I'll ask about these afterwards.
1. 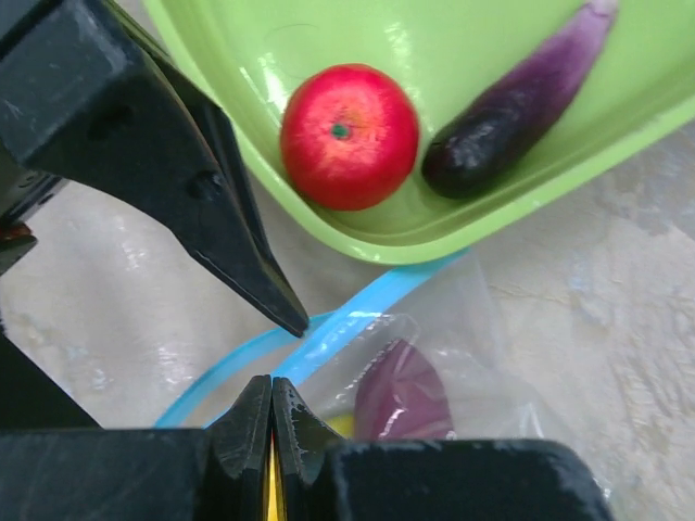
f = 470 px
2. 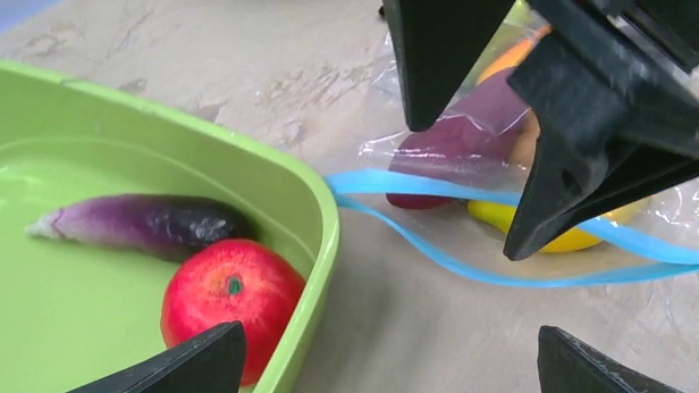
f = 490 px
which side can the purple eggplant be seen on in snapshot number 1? right
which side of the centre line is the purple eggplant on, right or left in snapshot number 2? left
